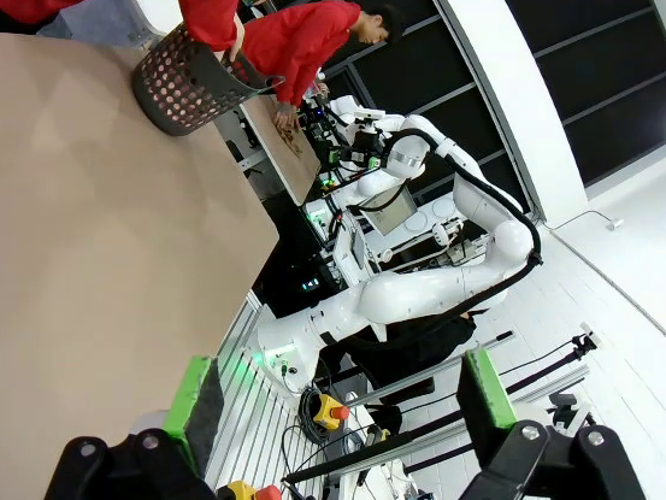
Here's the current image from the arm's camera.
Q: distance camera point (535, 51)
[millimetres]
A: About 3965 millimetres from the camera.
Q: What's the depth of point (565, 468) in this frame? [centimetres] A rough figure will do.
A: Looks like 9 centimetres.
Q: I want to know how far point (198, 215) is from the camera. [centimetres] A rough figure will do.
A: It's 82 centimetres away.
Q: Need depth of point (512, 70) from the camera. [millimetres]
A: It's about 4081 millimetres away.
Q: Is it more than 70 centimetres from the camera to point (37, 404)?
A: No
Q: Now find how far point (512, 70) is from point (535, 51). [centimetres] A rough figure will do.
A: Approximately 35 centimetres.
